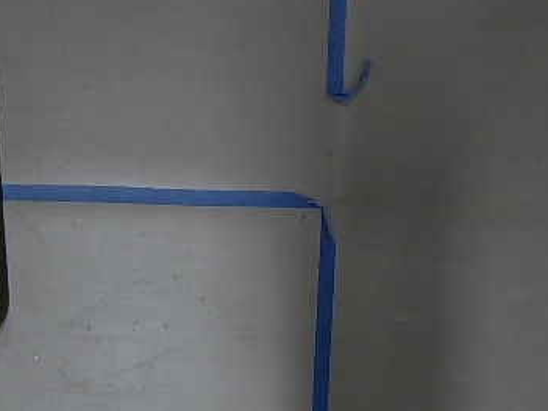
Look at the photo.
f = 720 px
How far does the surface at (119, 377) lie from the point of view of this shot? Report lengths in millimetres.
465
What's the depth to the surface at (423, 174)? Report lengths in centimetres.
45.3
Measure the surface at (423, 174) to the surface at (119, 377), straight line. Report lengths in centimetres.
23.4
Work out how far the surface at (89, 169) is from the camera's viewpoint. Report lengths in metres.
0.451
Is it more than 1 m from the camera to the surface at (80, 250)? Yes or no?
no
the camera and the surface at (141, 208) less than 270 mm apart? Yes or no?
no
